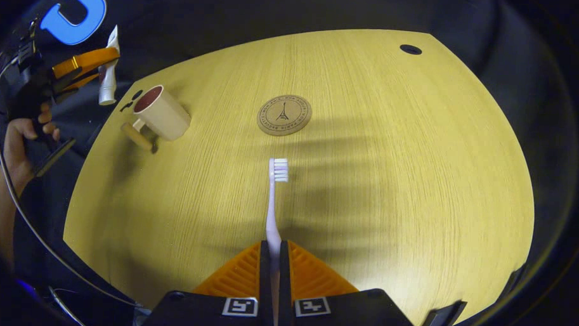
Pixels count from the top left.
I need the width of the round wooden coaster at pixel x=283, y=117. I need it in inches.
3.6
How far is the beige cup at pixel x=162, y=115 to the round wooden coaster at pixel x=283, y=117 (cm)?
22.0
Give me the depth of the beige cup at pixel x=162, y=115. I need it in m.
0.334
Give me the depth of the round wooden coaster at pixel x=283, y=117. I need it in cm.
33.2
